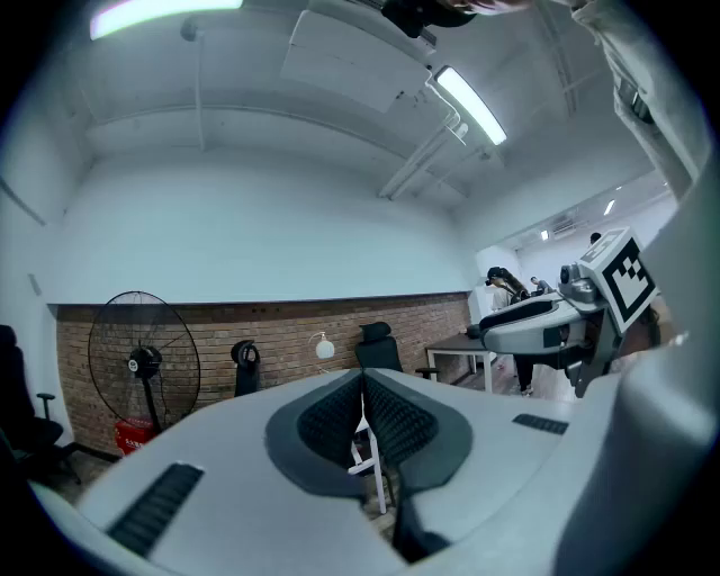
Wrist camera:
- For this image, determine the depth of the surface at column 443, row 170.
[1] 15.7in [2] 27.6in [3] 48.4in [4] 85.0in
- 4
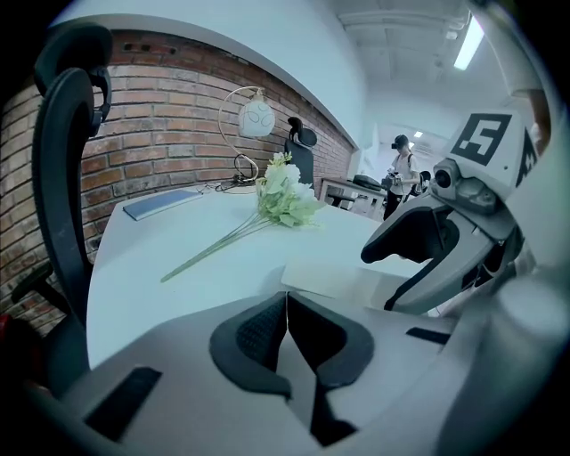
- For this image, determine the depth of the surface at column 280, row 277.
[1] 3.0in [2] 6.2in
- 2
